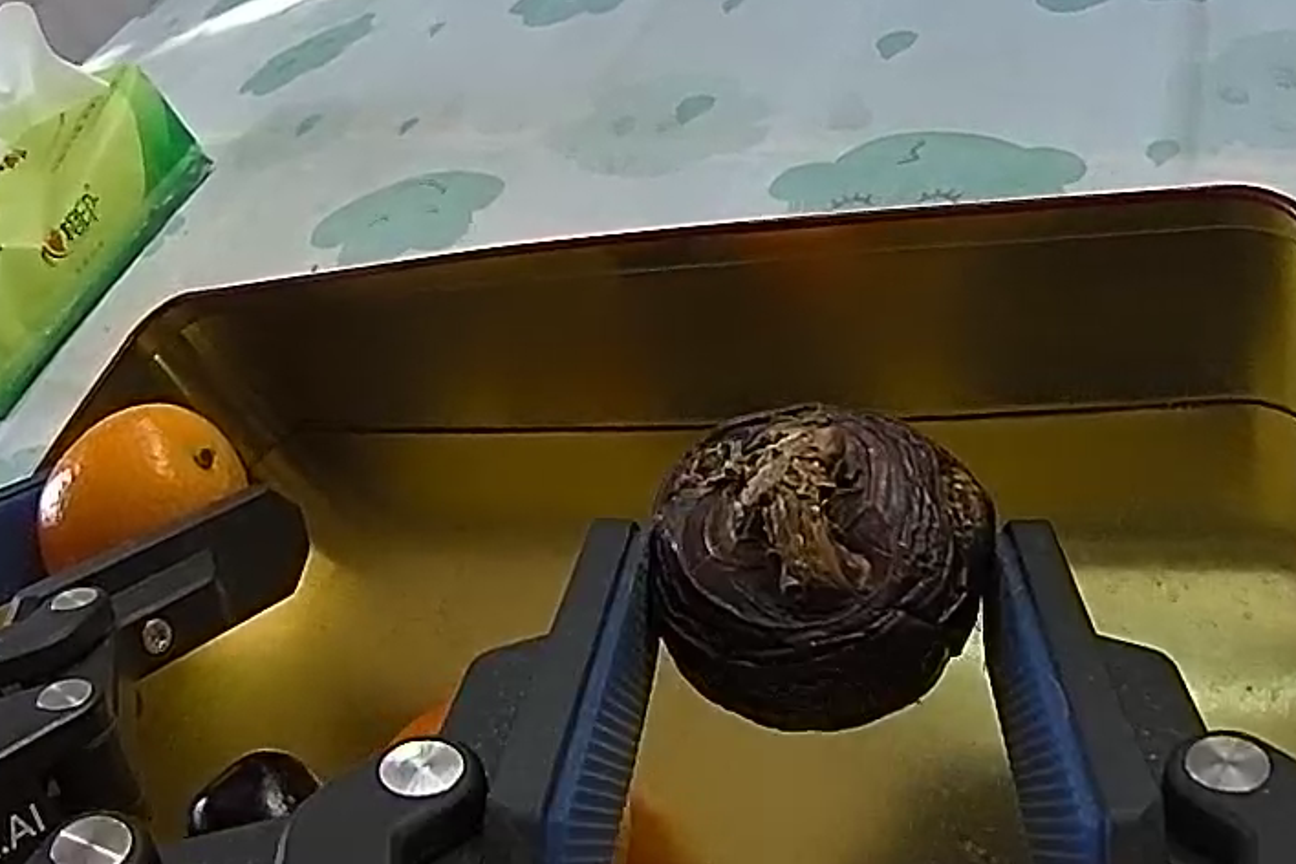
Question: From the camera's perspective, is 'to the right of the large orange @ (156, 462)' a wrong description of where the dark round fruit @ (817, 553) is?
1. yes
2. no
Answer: 2. no

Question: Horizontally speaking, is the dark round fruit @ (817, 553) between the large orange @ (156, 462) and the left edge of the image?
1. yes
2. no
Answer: 2. no

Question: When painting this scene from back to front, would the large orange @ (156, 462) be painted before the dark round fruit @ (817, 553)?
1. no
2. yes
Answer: 2. yes

